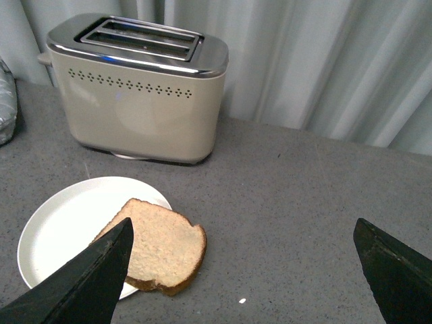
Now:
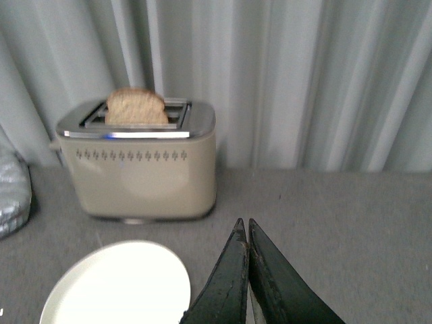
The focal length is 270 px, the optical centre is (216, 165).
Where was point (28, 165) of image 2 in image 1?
[15, 78]
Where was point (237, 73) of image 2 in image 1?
[260, 10]
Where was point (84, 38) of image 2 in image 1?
out of view
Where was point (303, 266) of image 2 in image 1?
[290, 227]
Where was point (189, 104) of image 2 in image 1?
[201, 37]
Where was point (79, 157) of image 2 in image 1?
[71, 76]
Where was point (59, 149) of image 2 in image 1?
[50, 63]
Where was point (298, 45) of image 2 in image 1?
out of view
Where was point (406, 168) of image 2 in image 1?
[410, 148]
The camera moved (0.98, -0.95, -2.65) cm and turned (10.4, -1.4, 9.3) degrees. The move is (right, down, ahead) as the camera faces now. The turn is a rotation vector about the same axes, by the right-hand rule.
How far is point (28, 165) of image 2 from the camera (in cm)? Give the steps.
Same point in image 1: (15, 78)
Lens distortion: small
Corrected for the turn = (15, 78) rotated by (-10.4, 1.4, -9.3) degrees = (24, 161)
Parallax in x = 24 - 28 = -4 px, too small to triangulate
Estimated depth ≈ 65.3 cm
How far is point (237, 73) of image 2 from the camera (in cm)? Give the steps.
Same point in image 1: (260, 10)
Lens distortion: small
Corrected for the turn = (260, 10) rotated by (-10.4, 1.4, -9.3) degrees = (243, 64)
Parallax in y = 64 - 73 = -9 px, too small to triangulate
Estimated depth ≈ 55.0 cm
